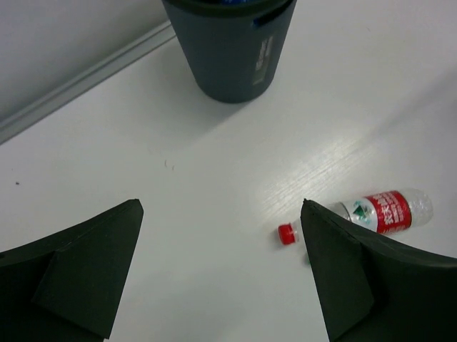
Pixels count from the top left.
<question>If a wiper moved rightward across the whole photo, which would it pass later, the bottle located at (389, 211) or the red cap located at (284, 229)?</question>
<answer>the bottle</answer>
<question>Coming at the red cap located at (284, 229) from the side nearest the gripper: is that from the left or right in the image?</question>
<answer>left</answer>
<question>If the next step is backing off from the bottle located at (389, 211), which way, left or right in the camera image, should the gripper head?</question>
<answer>left</answer>
